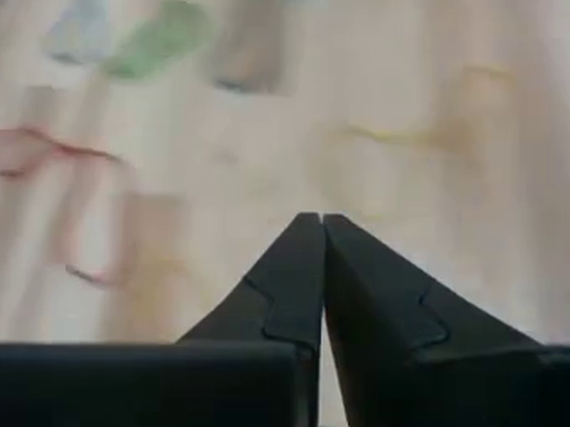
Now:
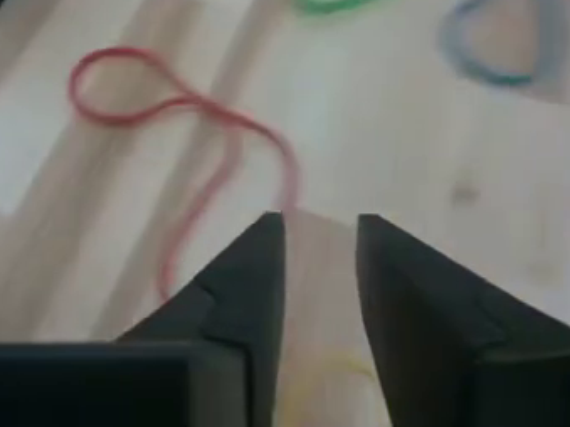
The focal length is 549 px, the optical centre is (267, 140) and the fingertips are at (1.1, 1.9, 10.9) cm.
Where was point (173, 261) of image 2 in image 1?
[67, 243]
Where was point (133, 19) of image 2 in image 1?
[14, 109]
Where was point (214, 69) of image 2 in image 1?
[71, 127]
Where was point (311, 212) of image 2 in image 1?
[146, 193]
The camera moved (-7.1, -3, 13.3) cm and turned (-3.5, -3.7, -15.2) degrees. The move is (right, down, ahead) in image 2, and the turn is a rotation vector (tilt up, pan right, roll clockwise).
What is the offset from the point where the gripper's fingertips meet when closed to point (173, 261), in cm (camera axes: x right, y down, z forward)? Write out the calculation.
In image 1: (67, 243)
Lens distortion: small
Without the rotation = (67, 243) rotated by (3.5, 3.7, 15.2) degrees = (92, 158)
Disparity in y = 158 - 261 = -103 px
Pixels from centre = 158 - 140 = 18 px
Depth = (focal length * move down - pixels from centre * move ahead) / disparity = (549 * (-3) - 18 * 13.3) / (-103) = (-1647 - 239.4) / (-103) = -1886.4 / (-103) = 18.3 cm
Right of the camera = (x - centre x) * depth / focal length = (173 - 267) * 18.3 / 549 = -3.1 cm
Down from the camera = (y - centre y) * depth / focal length = (261 - 140) * 18.3 / 549 = 4.0 cm
Offset = (right, down, depth) - fingertips = (-3.1, 4.0, 18.3) - (1.1, 1.9, 10.9) = (-4.2, 2.1, 7.4) cm
If I closed now, would that point be between the fingertips? no
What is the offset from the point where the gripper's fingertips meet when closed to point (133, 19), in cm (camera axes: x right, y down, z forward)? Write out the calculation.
In image 1: (14, 109)
Lens distortion: small
Without the rotation = (14, 109) rotated by (3.5, 3.7, 15.2) degrees = (74, 17)
Disparity in x = 74 - 133 = -59 px
Pixels from centre = 74 - 267 = -193 px
Depth = (focal length * move right - pixels from centre * move ahead) / disparity = (549 * (-7.1) - (-193) * 13.3) / (-59) = (-3897.9 - (-2566.9)) / (-59) = -1331 / (-59) = 22.6 cm
Right of the camera = (x - centre x) * depth / focal length = (133 - 267) * 22.6 / 549 = -5.5 cm
Down from the camera = (y - centre y) * depth / focal length = (19 - 140) * 22.6 / 549 = -5.0 cm
Offset = (right, down, depth) - fingertips = (-5.5, -5.0, 22.6) - (1.1, 1.9, 10.9) = (-6.6, -6.9, 11.7) cm
If I closed now, would that point be between the fingertips? no
